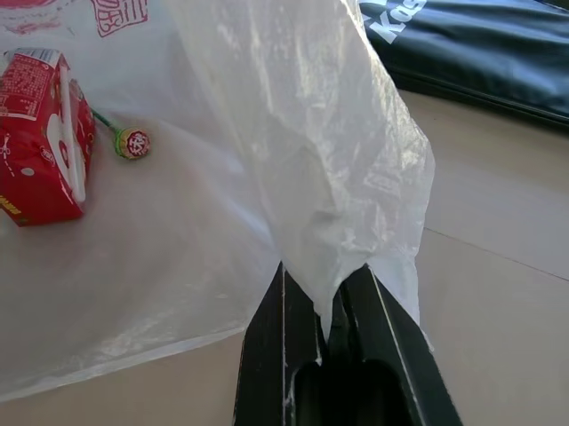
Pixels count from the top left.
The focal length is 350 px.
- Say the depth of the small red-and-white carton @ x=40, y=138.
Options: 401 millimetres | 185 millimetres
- 185 millimetres
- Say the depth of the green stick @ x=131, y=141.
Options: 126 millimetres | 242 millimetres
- 242 millimetres
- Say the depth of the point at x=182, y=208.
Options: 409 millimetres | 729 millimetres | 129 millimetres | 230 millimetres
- 230 millimetres
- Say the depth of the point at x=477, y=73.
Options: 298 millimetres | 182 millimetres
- 298 millimetres
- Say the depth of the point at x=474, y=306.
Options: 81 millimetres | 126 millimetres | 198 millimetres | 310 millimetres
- 198 millimetres
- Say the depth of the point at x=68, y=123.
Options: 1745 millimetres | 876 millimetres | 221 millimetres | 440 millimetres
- 221 millimetres
